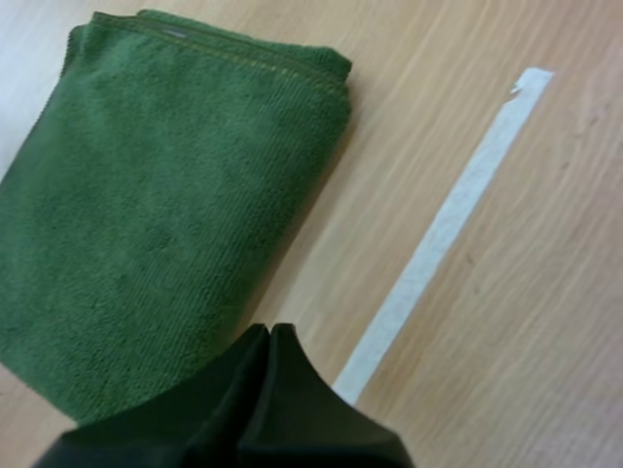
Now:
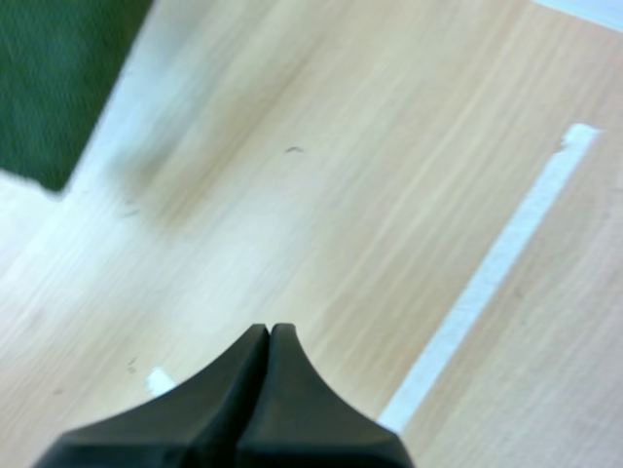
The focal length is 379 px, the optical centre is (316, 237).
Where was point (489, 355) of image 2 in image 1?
[439, 330]
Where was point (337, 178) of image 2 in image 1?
hidden
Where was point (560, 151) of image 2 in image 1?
[511, 99]
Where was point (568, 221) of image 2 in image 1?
[523, 175]
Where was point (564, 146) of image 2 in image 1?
[516, 94]
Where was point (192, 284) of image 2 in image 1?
hidden
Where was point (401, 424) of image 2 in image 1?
hidden
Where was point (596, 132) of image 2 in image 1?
[550, 74]
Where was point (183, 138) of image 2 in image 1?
hidden
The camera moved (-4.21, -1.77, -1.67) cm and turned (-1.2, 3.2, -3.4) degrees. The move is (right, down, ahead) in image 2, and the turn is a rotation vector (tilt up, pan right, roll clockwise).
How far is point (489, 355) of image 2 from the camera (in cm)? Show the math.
In image 1: (439, 330)
Lens distortion: small
Without the rotation = (439, 330) rotated by (1.2, -3.2, 3.4) degrees = (410, 327)
Parallax in x = 410 - 489 = -79 px
Pixels from centre = 410 - 316 = 94 px
Depth = (focal length × move right - pixels from centre × move ahead) / parallax = (379 × (-4.21) - 94 × (-1.67)) / (-79) = (-1595.59 - (-156.98)) / (-79) = -1438.61 / (-79) = 18.2 cm
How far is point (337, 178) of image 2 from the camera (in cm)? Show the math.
In image 1: hidden, so can't triangulate
Estimated depth ≈ 21.6 cm
